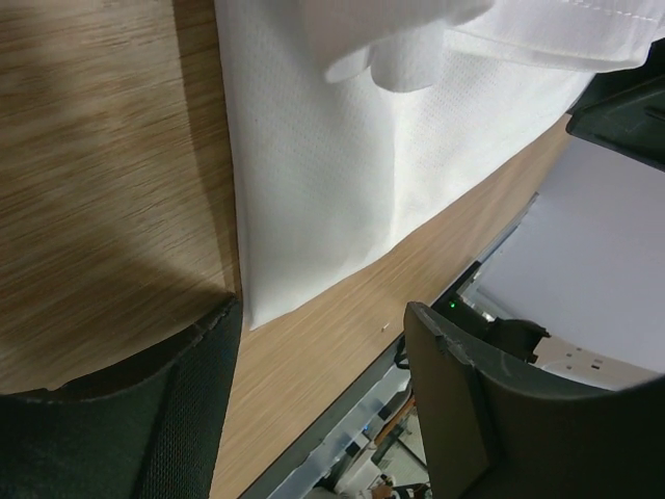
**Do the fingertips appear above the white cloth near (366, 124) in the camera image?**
No.

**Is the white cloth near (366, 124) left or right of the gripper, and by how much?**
Just about 13 millimeters right.

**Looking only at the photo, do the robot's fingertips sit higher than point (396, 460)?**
Yes.

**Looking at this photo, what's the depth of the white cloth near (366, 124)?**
It's about 116 millimeters away.

